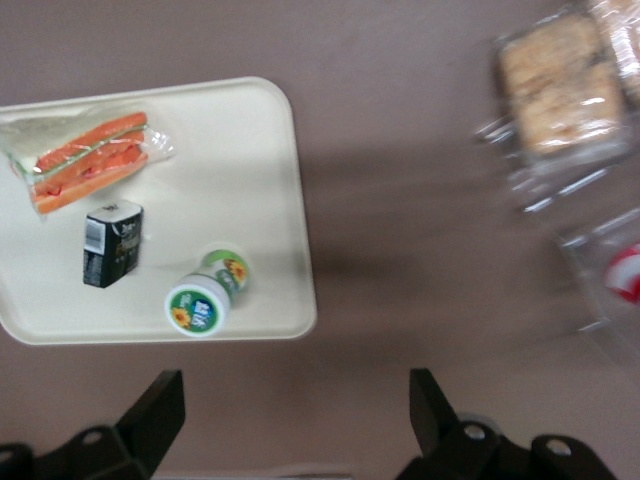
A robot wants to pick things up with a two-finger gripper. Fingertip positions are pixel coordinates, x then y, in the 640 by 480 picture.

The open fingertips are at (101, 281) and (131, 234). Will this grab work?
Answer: No

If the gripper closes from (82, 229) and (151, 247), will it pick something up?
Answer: Yes

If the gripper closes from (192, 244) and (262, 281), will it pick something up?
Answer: No

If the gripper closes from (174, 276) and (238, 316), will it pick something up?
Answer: Yes

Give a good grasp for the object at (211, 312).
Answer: [[173, 270], [240, 318]]

